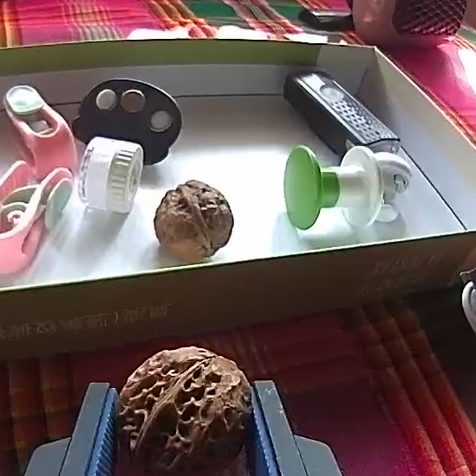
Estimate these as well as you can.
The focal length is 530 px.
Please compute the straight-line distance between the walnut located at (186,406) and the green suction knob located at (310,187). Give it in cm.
12.0 centimetres

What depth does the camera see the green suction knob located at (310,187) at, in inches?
7.8 inches

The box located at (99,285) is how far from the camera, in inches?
5.7 inches

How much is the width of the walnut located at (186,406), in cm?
2.9 centimetres

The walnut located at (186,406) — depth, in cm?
10.7 centimetres

